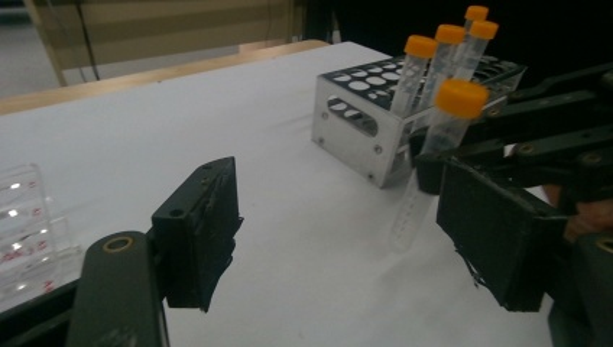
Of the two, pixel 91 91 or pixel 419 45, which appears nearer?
pixel 419 45

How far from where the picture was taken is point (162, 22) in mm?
1401

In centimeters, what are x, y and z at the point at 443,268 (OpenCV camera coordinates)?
(9.9, 6.8, 22.6)

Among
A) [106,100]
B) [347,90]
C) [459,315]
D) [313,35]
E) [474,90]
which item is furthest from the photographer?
[313,35]

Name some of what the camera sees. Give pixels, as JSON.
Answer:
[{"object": "clear rack", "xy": [22, 232]}]

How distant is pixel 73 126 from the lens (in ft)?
1.105

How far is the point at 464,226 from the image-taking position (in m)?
0.087

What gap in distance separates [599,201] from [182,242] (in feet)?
0.535

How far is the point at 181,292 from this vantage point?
0.076m

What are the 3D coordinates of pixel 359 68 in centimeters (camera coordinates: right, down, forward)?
(5.5, -10.9, 32.5)

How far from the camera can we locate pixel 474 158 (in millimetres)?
145

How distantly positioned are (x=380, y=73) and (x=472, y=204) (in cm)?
26.1

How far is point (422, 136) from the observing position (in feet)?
0.554

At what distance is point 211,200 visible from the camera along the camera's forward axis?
0.081m

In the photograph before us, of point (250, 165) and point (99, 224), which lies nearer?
point (99, 224)

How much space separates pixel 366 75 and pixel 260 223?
6.93 inches

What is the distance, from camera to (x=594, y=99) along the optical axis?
6.05 inches

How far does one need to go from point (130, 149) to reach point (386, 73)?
0.268 meters
